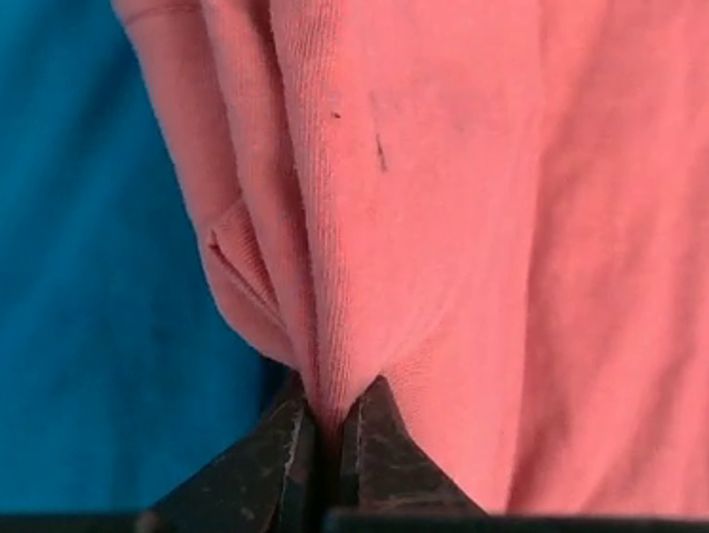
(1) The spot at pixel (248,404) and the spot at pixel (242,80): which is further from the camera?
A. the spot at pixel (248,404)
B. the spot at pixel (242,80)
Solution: A
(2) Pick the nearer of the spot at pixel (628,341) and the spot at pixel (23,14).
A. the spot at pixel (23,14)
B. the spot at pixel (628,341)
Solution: A
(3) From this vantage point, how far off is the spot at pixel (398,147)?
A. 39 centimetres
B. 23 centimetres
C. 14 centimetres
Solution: C
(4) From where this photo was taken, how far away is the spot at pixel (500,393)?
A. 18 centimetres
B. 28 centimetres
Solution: A
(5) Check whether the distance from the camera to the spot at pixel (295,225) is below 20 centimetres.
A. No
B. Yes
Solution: B
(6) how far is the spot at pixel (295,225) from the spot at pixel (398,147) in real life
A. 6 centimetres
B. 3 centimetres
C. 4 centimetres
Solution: B
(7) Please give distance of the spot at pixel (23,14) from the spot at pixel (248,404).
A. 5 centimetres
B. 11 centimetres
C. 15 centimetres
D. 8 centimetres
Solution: B
